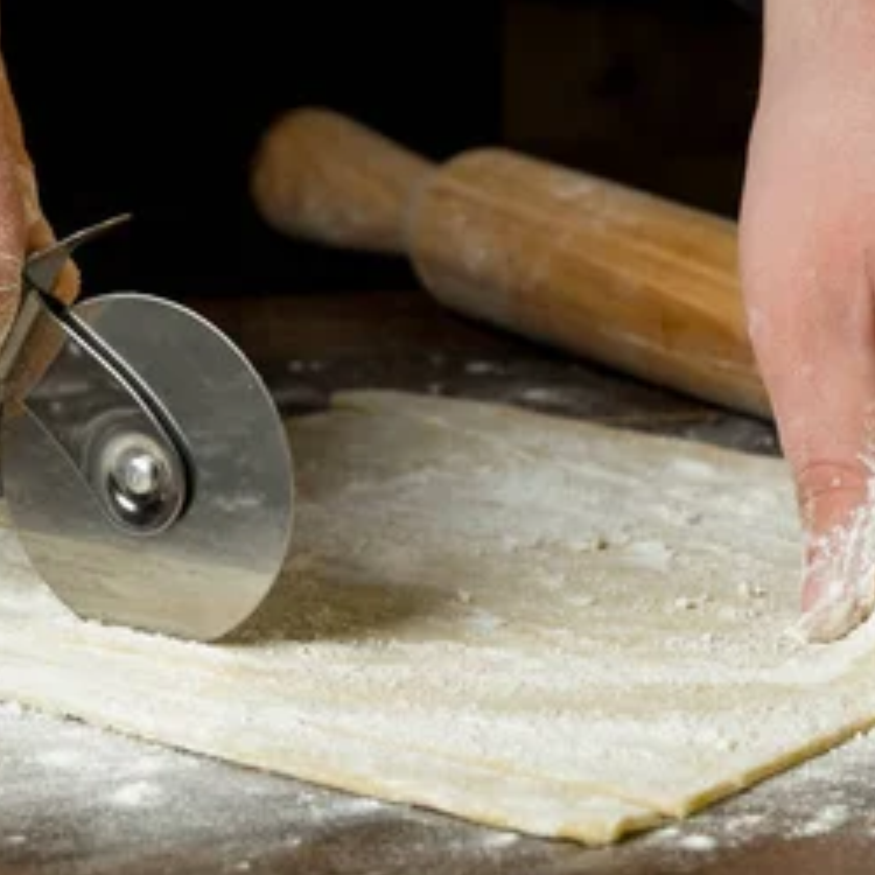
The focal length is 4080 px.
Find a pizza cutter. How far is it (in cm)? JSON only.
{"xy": [138, 456], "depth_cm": 91.0}
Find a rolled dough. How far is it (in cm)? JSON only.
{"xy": [411, 624], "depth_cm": 93.0}
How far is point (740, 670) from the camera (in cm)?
89.5
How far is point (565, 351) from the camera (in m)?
1.234
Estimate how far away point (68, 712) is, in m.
0.863
